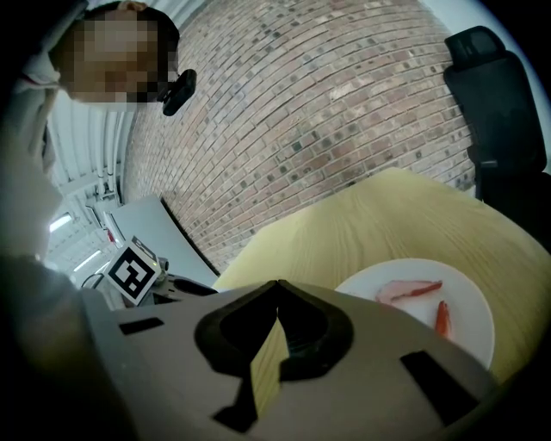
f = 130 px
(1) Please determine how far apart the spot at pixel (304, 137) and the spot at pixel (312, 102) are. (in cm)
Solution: My estimate is 16.9 centimeters.
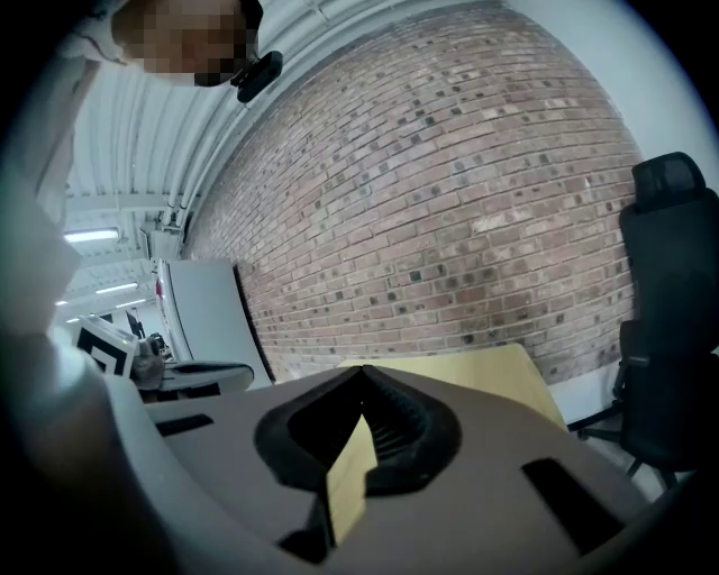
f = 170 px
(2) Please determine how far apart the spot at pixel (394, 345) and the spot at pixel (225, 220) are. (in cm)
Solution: My estimate is 180.1 centimeters.
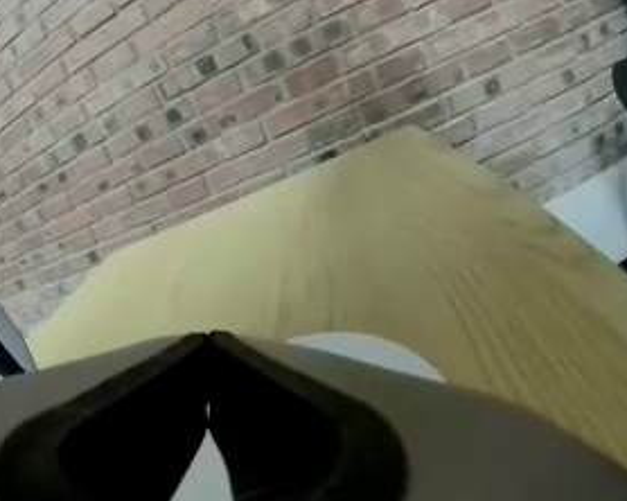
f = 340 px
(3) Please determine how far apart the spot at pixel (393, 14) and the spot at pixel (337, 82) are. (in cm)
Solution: My estimate is 17.9 centimeters.
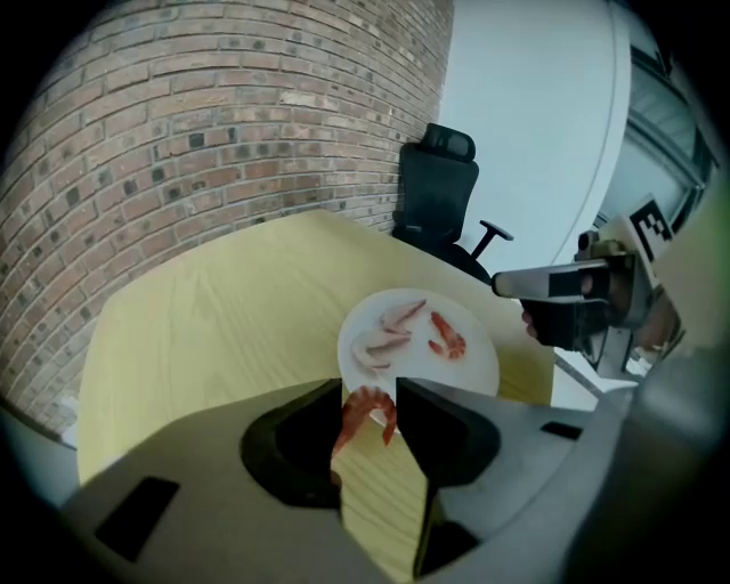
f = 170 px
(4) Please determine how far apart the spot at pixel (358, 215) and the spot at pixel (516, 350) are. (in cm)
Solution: My estimate is 88.4 centimeters.
